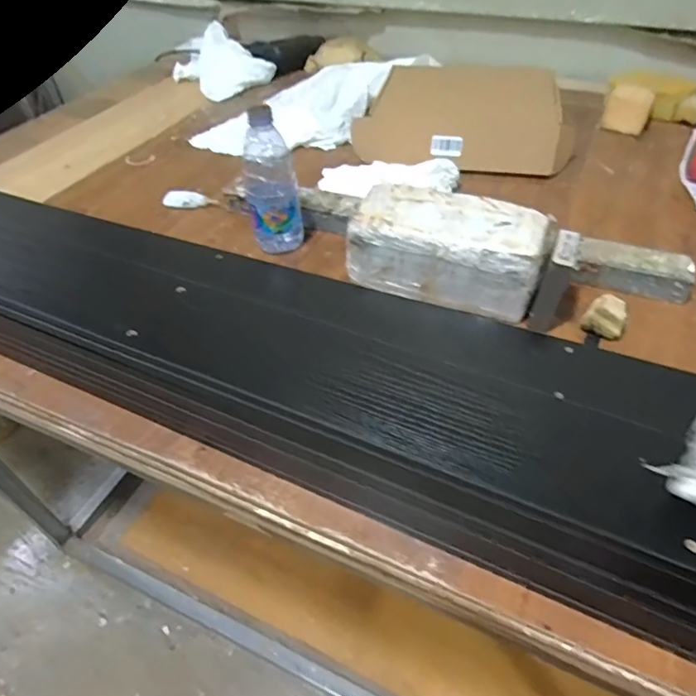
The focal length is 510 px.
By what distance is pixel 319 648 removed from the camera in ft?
3.732

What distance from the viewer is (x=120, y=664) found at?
1.146m

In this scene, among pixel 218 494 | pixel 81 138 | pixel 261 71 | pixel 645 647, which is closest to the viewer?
pixel 645 647

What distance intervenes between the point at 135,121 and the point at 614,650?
1.296m

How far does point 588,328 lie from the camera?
60.6cm

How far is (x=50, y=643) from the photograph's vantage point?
1195 mm

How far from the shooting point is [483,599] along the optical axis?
40.5 centimetres

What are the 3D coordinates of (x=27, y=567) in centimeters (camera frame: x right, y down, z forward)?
(-84.8, 58.0, 133.7)

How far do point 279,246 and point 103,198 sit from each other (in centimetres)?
35.9

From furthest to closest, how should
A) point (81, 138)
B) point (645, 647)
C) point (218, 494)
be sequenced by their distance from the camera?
point (81, 138), point (218, 494), point (645, 647)

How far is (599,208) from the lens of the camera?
80.2 centimetres

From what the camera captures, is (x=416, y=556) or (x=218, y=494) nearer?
(x=416, y=556)

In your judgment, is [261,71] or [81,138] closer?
[81,138]

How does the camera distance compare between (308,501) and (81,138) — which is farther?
(81,138)

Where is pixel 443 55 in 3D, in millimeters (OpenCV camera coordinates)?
(256, -785, 1369)

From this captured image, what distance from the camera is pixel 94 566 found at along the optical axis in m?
1.312

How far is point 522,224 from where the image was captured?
593 millimetres

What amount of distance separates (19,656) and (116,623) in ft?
0.731

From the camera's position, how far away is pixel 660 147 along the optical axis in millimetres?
962

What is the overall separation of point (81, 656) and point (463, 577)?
1159mm

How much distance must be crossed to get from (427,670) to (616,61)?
56.29 inches

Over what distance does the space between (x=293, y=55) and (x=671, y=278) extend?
1.084 metres

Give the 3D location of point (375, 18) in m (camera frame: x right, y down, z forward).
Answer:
(0.072, -0.870, 1.346)
